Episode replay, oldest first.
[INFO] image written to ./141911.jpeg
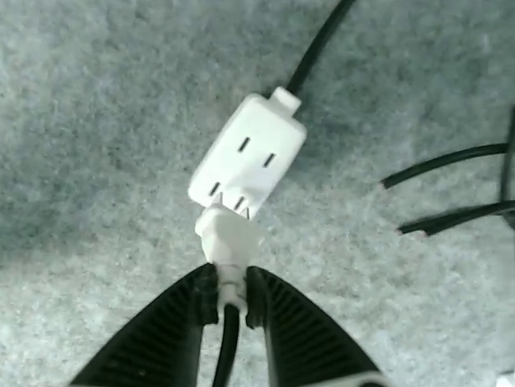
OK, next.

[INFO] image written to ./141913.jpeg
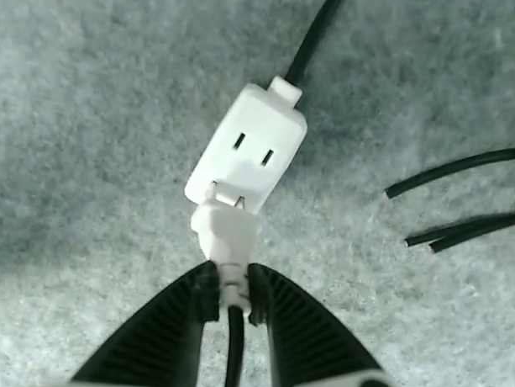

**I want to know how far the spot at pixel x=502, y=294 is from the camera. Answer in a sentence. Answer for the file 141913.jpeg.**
The distance from the camera to the spot at pixel x=502, y=294 is 17.7 centimetres.

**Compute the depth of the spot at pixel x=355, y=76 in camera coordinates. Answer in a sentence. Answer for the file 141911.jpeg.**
The picture puts the spot at pixel x=355, y=76 at a depth of 15.7 centimetres.

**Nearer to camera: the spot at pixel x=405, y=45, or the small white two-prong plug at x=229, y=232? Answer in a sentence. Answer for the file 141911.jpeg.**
The spot at pixel x=405, y=45 and the small white two-prong plug at x=229, y=232 differ in depth, and the closer of them is the small white two-prong plug at x=229, y=232.

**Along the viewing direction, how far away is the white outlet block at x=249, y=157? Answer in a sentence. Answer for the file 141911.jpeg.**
The white outlet block at x=249, y=157 appears at a camera distance of 14.9 centimetres.

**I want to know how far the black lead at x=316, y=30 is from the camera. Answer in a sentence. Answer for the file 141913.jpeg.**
The distance between the lens and the black lead at x=316, y=30 is 13.0 centimetres.

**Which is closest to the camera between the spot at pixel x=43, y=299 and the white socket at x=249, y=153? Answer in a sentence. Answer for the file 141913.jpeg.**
Of the two, the spot at pixel x=43, y=299 and the white socket at x=249, y=153, the one nearest the camera is the white socket at x=249, y=153.

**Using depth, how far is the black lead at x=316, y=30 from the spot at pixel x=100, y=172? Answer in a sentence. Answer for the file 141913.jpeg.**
The distance separating the black lead at x=316, y=30 and the spot at pixel x=100, y=172 is roughly 9.8 centimetres.

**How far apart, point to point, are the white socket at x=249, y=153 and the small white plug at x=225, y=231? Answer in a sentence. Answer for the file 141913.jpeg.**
The actual distance between the white socket at x=249, y=153 and the small white plug at x=225, y=231 is close to 3.1 centimetres.

